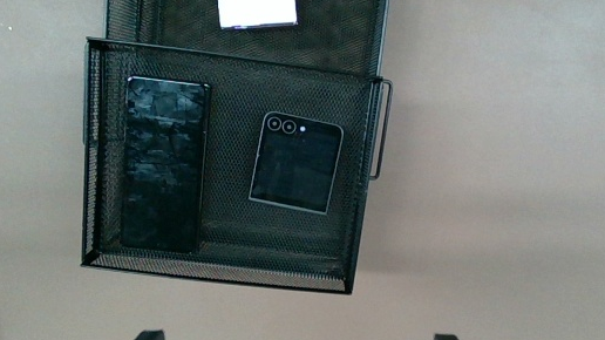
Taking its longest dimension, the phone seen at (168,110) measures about 16 cm.
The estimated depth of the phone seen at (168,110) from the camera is 40 cm.
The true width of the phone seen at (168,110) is 7 cm.
